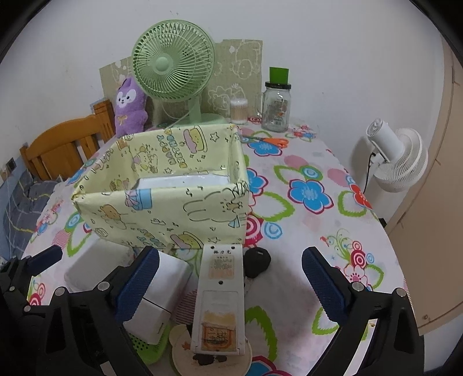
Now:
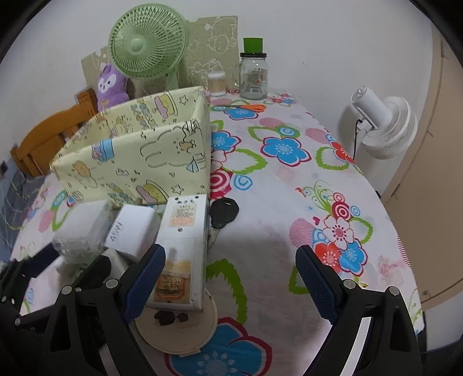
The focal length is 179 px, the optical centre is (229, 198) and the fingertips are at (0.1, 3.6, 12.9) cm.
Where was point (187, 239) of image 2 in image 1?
[228, 293]
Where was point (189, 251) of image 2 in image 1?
[232, 304]
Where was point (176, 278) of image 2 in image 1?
[222, 330]
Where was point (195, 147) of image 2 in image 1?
[241, 207]
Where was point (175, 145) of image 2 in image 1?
[222, 205]
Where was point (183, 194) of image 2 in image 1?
[218, 243]
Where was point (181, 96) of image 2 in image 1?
[212, 133]
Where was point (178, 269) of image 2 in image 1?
[223, 321]
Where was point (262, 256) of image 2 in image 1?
[291, 304]
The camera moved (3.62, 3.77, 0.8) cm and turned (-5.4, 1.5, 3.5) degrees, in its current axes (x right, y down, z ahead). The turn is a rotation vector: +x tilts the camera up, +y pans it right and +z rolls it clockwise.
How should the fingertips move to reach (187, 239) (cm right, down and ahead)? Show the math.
Match in image 1: (228, 293)
Lens distortion: large, but it mostly cancels out here
Without the rotation = (228, 293) rotated by (5.4, -1.5, -3.5) degrees = (229, 272)
Disparity in x = 229 - 187 = 42 px
Pixels from centre = 229 - 229 = 0 px
Depth = (focal length · move right - pixels from centre · move ahead) / disparity = (179 · 3.62 - 0 · 0.8) / 42 = (647.98 - 0) / 42 = 647.98 / 42 = 15.4 cm
Right of the camera ≈ -3.8 cm
Down from the camera ≈ 3.7 cm
Offset = (right, down, depth) - fingertips = (-3.8, 3.7, 15.4) - (0.1, 3.6, 12.9) = (-3.9, 0.1, 2.5) cm
Would closing now pinch that exact spot? no
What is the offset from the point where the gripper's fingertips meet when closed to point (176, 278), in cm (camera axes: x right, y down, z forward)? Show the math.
Match in image 1: (222, 330)
Lens distortion: too large to triangulate
Estimated depth ≈ 11.8 cm
Right of the camera ≈ -3.9 cm
Down from the camera ≈ 5.9 cm
Offset = (right, down, depth) - fingertips = (-3.9, 5.9, 11.8) - (0.1, 3.6, 12.9) = (-4.0, 2.3, -1.1) cm
Would closing now pinch that exact spot? no
